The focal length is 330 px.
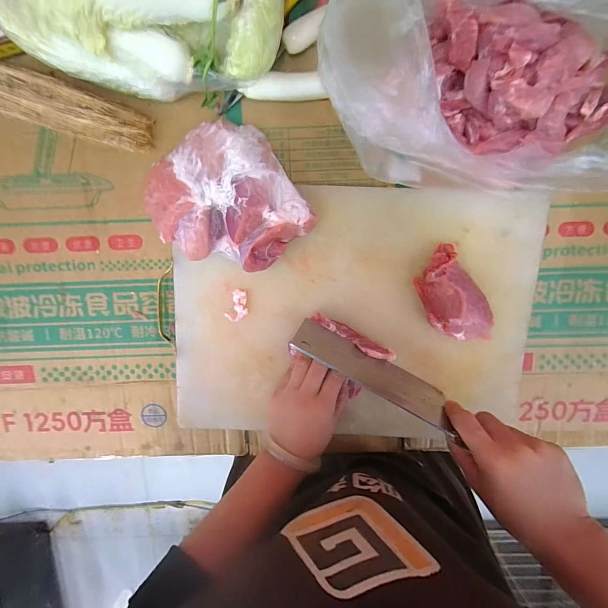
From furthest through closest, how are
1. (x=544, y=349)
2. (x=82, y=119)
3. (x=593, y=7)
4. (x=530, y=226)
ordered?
(x=544, y=349) → (x=530, y=226) → (x=82, y=119) → (x=593, y=7)

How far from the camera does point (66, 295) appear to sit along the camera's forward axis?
1.383ft

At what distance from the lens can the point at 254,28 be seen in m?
0.295

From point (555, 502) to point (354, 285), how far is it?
0.881ft

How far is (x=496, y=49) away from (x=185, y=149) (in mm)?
305

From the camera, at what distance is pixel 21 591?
1292 millimetres

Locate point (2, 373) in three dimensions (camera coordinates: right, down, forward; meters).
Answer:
(-0.395, 0.091, 0.434)

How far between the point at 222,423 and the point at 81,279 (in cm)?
25.6

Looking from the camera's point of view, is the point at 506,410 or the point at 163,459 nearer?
the point at 506,410

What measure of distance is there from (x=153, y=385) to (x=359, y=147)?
384 millimetres

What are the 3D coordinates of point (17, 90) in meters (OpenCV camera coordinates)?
(-0.285, -0.212, 0.329)

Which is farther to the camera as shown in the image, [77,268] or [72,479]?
[72,479]

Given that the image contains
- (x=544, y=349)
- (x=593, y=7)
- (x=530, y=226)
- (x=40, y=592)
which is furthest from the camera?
(x=40, y=592)

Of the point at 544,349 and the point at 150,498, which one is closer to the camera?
the point at 544,349

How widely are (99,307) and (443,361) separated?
441 millimetres

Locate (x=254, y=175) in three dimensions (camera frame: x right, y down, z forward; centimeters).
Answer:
(-5.0, -13.1, 33.7)

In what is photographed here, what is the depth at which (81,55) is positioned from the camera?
31.2cm

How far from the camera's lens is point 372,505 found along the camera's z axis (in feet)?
0.945

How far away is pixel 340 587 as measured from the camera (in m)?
0.204

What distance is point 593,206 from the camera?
0.394 m

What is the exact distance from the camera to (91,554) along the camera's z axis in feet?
4.461

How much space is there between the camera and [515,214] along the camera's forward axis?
0.379 meters

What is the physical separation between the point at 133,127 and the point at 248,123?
0.404 feet
